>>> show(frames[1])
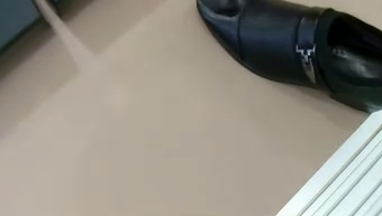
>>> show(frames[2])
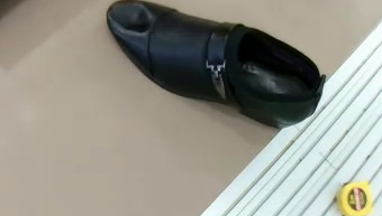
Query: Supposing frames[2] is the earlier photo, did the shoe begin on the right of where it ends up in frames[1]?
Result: No.
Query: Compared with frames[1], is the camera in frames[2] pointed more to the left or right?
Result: Right.
